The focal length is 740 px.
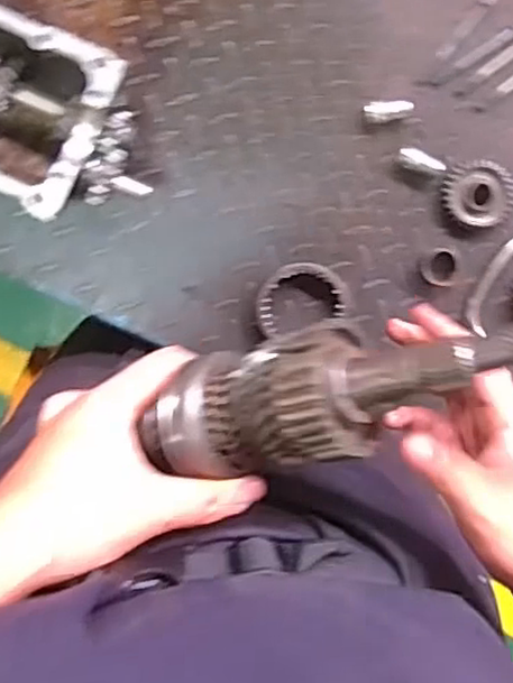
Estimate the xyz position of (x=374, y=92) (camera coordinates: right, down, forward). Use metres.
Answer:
(0.112, -0.239, 0.675)

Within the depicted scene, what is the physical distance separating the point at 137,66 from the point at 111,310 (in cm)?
22.6

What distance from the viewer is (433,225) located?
69.8 centimetres

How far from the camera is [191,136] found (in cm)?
68.9

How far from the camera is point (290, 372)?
0.374 metres

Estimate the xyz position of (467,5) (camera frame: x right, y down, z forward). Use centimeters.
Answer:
(20.4, -32.9, 66.2)

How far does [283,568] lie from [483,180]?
428 mm

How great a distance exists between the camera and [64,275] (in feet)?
2.358

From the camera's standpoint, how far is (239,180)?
2.273 ft

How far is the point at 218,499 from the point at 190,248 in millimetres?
366

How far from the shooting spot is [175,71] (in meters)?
0.678

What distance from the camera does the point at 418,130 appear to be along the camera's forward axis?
2.263 feet

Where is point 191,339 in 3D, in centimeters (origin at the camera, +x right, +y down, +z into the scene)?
(-5.8, -0.7, 74.2)

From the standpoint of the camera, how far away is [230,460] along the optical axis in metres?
0.412

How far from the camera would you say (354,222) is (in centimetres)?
69.8

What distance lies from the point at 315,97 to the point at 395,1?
122mm
